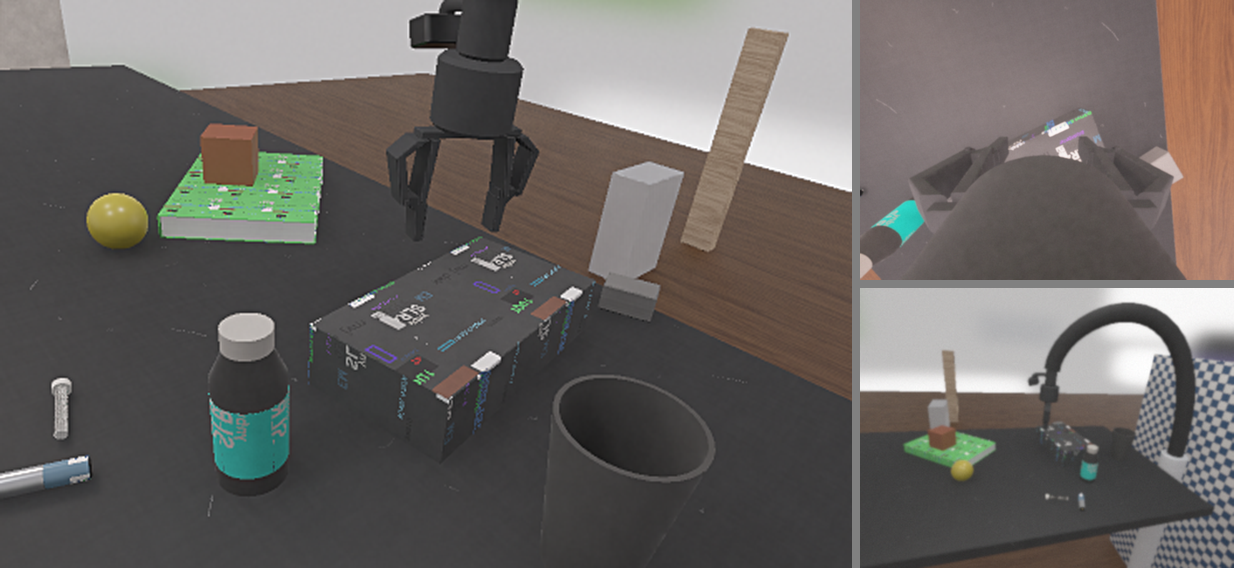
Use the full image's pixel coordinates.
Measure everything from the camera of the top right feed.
What distance separates the block at pixel (1162, 162) from the camera? (Unit: cm)
Around 22.2 centimeters.
How far above or below the gripper's pointing line does the block at pixel (1162, 162) sit in the in-hand camera? (Unit: cm)
Down: 4.7 centimeters.
Give the lateral move that would center the gripper on the block at pixel (1162, 162). (Unit: cm)
Right: 17.4 centimeters.
